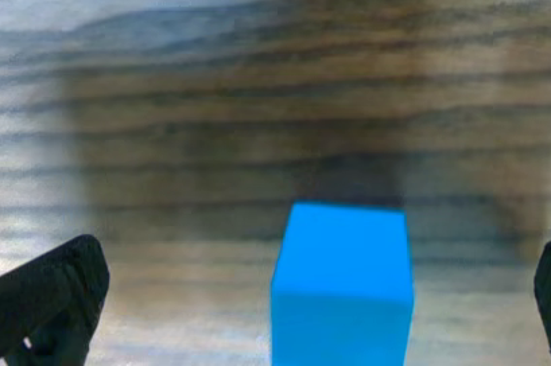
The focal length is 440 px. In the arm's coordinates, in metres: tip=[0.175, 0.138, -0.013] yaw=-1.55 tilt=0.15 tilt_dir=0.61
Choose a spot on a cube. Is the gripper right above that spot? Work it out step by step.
Cube: at (341, 294)
Going straight down, the gripper lands at: (319, 263)
Offset right in the image ~ 0.006 m
Offset up in the image ~ 0.009 m, ignoring height (the point only appears below the landing spot because of the viewpoint)
Image right, in the arm's axes = (cos(yaw), sin(yaw)) = (cos(-1.55), sin(-1.55)) = (0.021, -1.000)
Image up, in the arm's axes = (-sin(yaw), cos(yaw)) = (1.000, 0.021)
Move = offset right * image right + offset up * image up = 0.006 * (0.021, -1.000) + 0.009 * (1.000, 0.021) = (0.009, -0.006) m
Goal = tip + move = (0.175, 0.138) + (0.009, -0.006) = (0.184, 0.132) m
Distance to move = sqrt(0.009**2 + (-0.006)**2) = 0.011 m
Lined up (within 0.02 m)? 0.011 < 0.02, so yes
